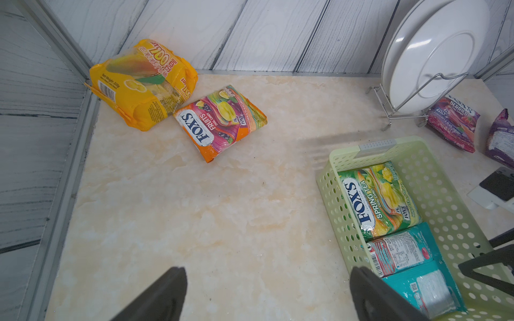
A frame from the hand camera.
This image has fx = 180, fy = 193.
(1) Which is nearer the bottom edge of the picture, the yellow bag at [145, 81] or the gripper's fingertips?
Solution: The gripper's fingertips are closer to the bottom edge than the yellow bag at [145, 81].
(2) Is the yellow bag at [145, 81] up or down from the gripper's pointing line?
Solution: Move up.
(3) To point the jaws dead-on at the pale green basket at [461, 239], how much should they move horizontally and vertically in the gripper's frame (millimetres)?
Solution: It's 324 millimetres right and 137 millimetres down.
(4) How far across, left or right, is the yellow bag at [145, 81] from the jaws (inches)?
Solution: My estimate is 8.9 inches left.
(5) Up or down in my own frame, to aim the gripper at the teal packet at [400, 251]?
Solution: Move the gripper down.
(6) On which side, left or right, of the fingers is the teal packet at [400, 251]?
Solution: My answer: right.
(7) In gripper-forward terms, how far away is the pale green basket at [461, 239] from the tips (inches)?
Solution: Something like 5.9 inches.
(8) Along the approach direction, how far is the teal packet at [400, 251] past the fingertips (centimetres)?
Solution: About 14.9 centimetres along the axis.
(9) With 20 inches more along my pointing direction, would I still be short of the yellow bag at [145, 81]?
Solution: no
